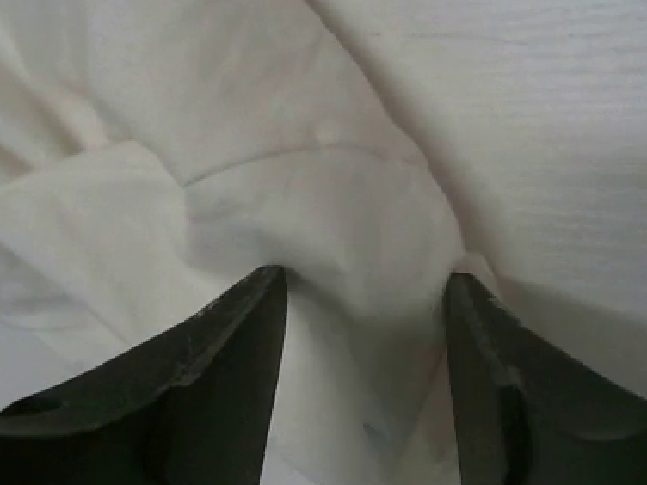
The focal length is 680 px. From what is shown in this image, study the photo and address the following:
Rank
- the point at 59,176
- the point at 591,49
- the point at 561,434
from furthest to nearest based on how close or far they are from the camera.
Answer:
the point at 59,176
the point at 591,49
the point at 561,434

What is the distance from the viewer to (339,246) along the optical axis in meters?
0.139

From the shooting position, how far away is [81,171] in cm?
19.6

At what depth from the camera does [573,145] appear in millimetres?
143

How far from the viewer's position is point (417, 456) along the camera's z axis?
16.4 centimetres

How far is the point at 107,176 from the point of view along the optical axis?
192 millimetres

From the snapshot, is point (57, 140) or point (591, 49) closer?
point (591, 49)

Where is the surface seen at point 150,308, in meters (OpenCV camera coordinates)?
(-0.046, 0.018, 0.189)

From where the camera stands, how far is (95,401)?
8.0 cm

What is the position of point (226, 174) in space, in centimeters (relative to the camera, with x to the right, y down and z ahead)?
(-2.0, -1.4, 14.4)

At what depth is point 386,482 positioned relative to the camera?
16.2 centimetres

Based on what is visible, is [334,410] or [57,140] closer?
[334,410]

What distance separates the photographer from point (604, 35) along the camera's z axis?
134mm

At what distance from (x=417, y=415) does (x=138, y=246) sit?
0.088 metres

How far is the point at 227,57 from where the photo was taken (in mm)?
148

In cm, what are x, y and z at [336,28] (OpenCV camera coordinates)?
(0.3, -5.4, 16.9)

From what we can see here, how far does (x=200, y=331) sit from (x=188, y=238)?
0.194ft

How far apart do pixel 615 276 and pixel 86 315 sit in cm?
16.8

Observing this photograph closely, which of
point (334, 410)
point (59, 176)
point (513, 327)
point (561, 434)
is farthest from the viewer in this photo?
point (59, 176)

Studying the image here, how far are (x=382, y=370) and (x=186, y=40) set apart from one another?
8.4 centimetres

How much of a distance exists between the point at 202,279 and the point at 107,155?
46mm

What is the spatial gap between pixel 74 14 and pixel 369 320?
4.41 inches

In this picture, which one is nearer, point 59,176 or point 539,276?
point 539,276
